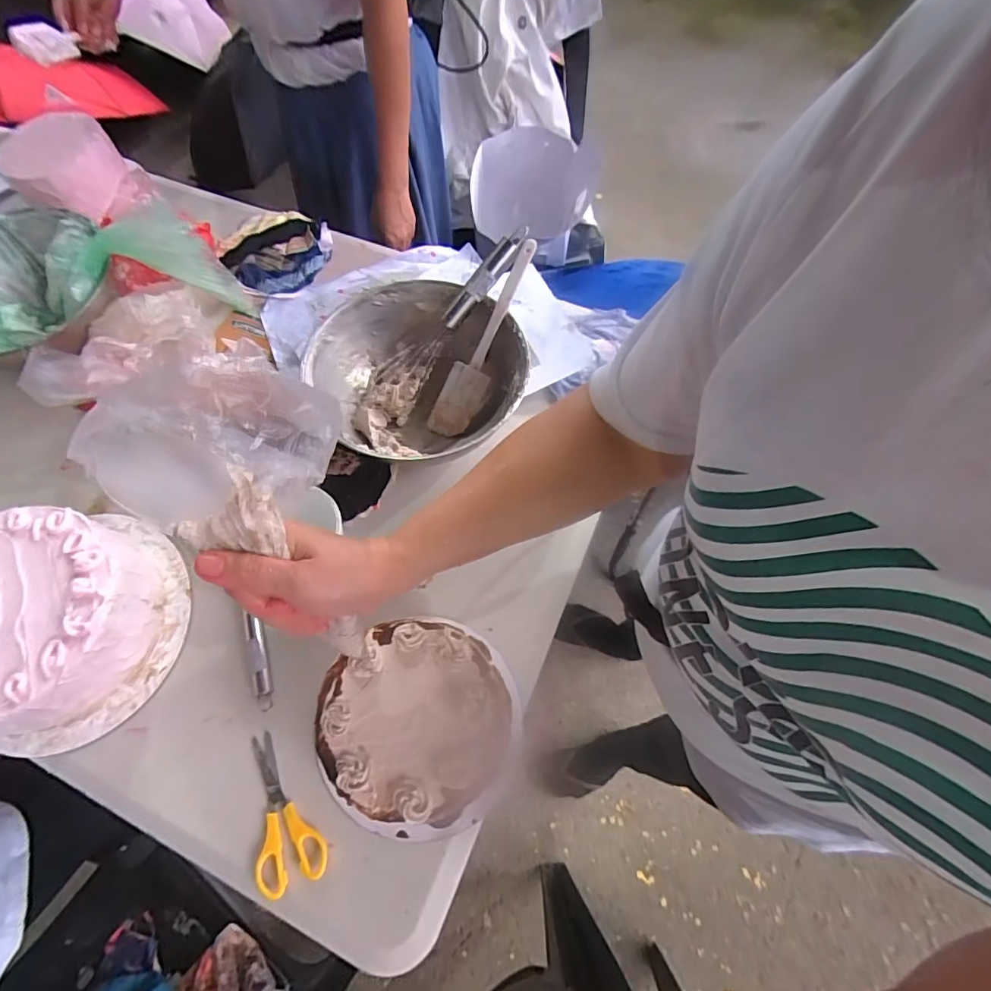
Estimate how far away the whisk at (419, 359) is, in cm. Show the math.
Endpoints: (534, 251), (359, 429)
Physical size ≈ 29.2 cm
Apparent size = √((534 - 359)² + (429 - 251)²) = 250 px
Focal length ≈ 500 px
Distance = focal length · physical size / apparent size = 500 · 29.2 / 250 = 58.4 cm
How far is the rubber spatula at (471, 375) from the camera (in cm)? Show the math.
Endpoints: (535, 242), (438, 435)
Physical size ≈ 24.9 cm
Apparent size = √((535 - 438)² + (435 - 242)²) = 216 px
Distance = focal length · physical size / apparent size = 500 · 24.9 / 216 = 57.6 cm
